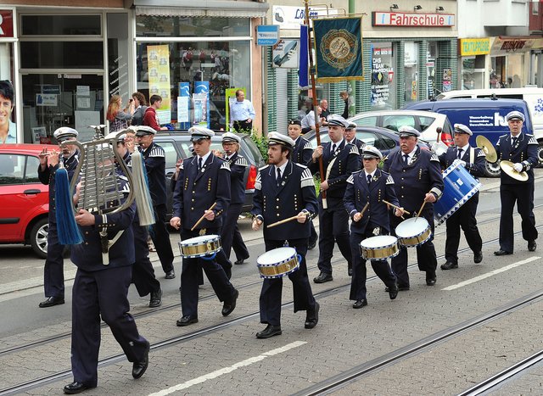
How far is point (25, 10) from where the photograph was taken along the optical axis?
22359 mm

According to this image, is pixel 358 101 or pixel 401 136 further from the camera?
pixel 358 101

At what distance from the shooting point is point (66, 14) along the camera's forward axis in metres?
22.9

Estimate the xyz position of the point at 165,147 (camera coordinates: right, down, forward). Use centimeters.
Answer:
(-169, -80, 1652)

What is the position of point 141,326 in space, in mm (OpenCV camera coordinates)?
(-1291, 1270, 10289)

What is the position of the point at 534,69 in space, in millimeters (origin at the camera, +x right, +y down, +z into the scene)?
(12193, -5988, 48188)

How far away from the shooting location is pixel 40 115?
2302 centimetres

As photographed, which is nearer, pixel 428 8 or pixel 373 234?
pixel 373 234

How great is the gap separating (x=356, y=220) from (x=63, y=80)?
45.2ft

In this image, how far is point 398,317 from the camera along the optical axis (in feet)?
34.6

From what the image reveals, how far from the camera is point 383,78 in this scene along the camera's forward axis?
117 feet

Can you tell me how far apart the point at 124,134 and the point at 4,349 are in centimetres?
260

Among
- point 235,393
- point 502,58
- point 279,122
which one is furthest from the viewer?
point 502,58

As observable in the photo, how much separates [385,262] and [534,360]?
2.58m

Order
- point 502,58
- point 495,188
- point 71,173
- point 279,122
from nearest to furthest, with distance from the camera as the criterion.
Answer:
point 71,173
point 495,188
point 279,122
point 502,58

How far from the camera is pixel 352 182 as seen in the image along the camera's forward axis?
11.5m

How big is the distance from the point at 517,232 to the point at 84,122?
11.0 metres

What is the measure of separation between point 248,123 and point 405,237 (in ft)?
48.4

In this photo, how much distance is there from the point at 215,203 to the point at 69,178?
155cm

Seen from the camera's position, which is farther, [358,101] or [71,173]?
[358,101]

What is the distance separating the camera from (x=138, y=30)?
24125 millimetres

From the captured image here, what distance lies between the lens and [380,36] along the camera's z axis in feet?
115

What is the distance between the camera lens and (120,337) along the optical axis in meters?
8.21
